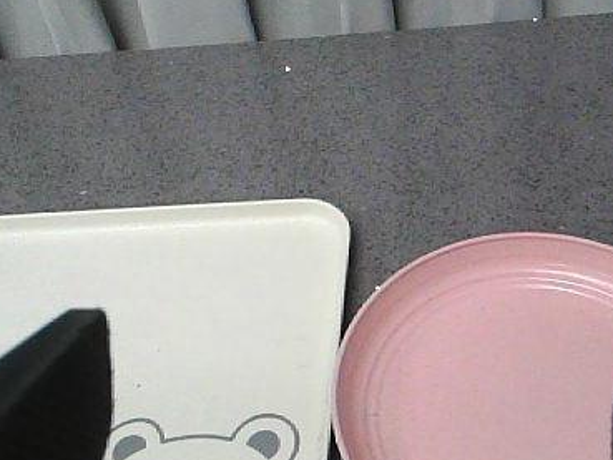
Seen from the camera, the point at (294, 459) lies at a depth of four hundred seventeen millimetres.
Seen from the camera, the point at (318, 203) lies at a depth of five hundred thirty-seven millimetres.
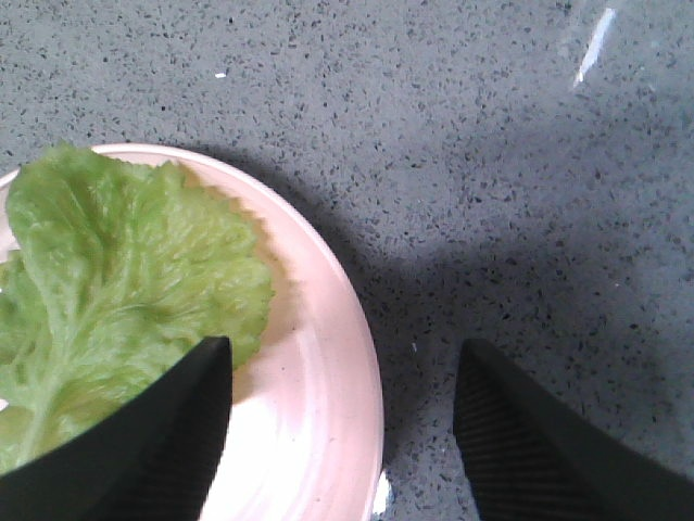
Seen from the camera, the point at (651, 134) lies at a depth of two hundred eleven millimetres.
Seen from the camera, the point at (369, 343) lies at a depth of one hundred eighty-four millimetres.
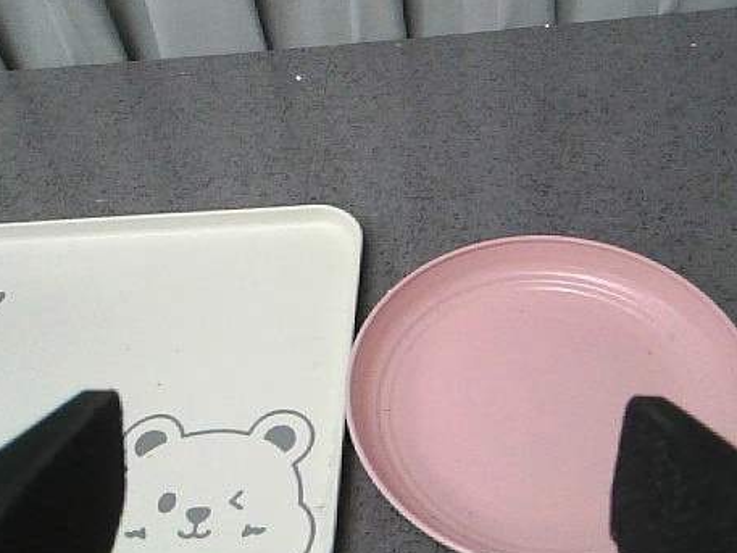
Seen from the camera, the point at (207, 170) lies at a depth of six hundred three millimetres.
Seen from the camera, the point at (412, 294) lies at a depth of four hundred fifty-one millimetres.
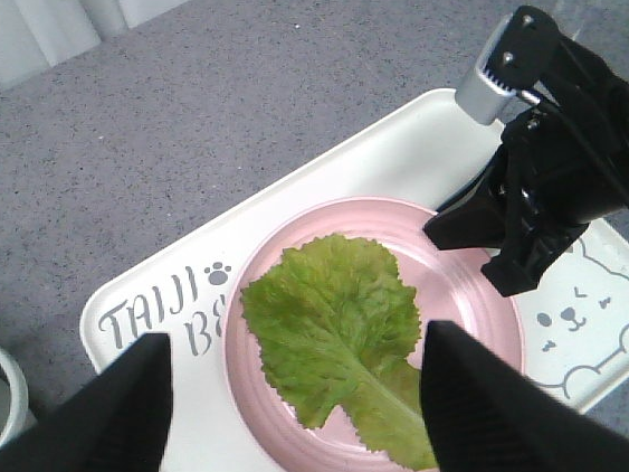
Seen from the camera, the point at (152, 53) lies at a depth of five hundred thirty-four millimetres.
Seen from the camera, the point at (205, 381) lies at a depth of four hundred one millimetres.
